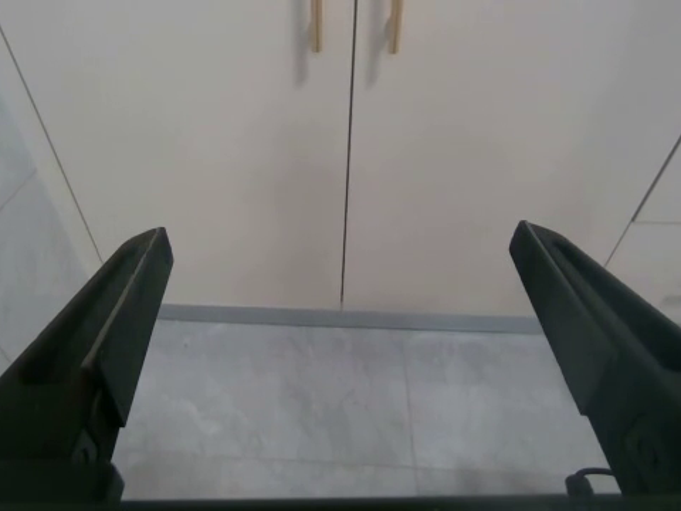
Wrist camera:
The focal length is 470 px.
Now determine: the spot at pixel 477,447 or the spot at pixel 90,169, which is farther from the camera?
The spot at pixel 477,447
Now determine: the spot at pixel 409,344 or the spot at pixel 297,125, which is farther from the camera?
The spot at pixel 409,344
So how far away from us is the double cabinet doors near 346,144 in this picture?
Approx. 619mm
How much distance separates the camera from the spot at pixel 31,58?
Approx. 522mm
